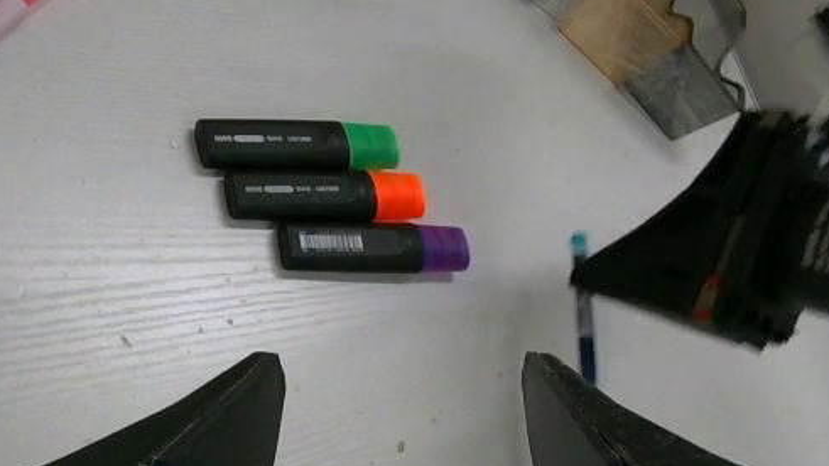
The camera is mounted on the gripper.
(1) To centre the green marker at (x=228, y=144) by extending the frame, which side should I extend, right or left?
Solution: left
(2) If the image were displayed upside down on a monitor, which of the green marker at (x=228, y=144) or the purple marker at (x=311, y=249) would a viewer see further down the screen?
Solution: the green marker
